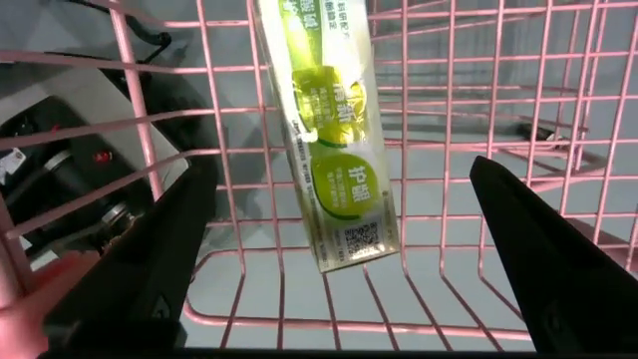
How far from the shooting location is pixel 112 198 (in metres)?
0.62

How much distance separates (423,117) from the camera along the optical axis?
705 mm

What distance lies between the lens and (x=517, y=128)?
2.252ft

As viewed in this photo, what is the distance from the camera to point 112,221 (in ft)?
2.06

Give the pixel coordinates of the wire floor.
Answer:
(282, 283)
